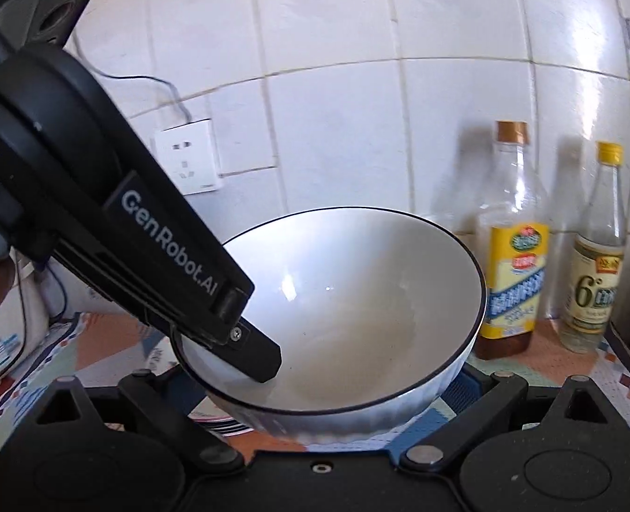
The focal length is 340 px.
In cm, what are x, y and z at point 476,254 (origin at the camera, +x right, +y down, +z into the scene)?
(17.9, -0.3, 35.8)

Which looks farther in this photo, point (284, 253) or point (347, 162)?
point (347, 162)

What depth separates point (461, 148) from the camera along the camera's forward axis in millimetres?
346

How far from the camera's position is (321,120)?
367 mm

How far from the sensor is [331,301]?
15.9 centimetres

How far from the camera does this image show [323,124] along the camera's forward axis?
369 millimetres

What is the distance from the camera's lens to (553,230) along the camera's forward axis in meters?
0.355

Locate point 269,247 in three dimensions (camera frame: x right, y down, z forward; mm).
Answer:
(-21, -4, 164)

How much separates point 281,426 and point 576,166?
0.422 m

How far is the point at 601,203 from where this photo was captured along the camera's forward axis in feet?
0.912

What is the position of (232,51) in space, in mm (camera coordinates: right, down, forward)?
(-97, -241, 350)

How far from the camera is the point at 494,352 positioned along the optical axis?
1.149 ft

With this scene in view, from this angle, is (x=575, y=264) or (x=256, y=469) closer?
(x=256, y=469)

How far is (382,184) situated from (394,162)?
0.029 metres

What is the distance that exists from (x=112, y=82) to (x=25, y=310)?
1.394ft

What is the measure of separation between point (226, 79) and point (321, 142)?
13.9cm

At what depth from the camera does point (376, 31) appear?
0.313 meters

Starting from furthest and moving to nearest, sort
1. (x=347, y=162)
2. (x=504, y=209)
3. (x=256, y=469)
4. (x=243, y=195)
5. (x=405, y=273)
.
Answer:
(x=243, y=195), (x=347, y=162), (x=504, y=209), (x=405, y=273), (x=256, y=469)

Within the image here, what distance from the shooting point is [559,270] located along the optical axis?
0.368m

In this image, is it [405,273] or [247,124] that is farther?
[247,124]

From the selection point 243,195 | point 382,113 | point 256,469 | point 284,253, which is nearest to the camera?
point 256,469

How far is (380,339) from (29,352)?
0.664m

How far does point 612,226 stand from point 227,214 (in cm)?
46.1
